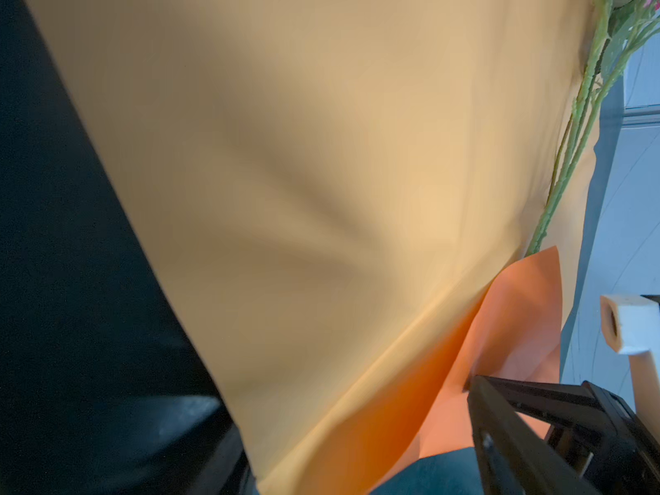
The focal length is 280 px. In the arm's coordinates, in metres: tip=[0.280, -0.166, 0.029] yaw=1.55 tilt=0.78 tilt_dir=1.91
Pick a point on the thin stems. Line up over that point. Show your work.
Thin stems: pixel (576, 141)
Where the gripper would land: (331, 371)
Error right in the picture ≈ 0.272 m
Error up in the picture ≈ 0.099 m
Picture right, in the arm's axes = (cos(yaw), sin(yaw)) = (cos(1.55), sin(1.55)) = (0.021, 1.000)
Picture up, in the arm's axes = (-sin(yaw), cos(yaw)) = (-1.000, 0.021)
Move = error right × picture right + error up × picture up = 0.272 × (0.021, 1.000) + 0.099 × (-1.000, 0.021) = (-0.093, 0.274) m
Goal = tip + move = (0.280, -0.166) + (-0.093, 0.274) = (0.187, 0.108) m
Length of the move = √((-0.093)² + 0.274²) = 0.289 m
Lined up already (within 0.02 m)? 0.289 ≥ 0.02, so no
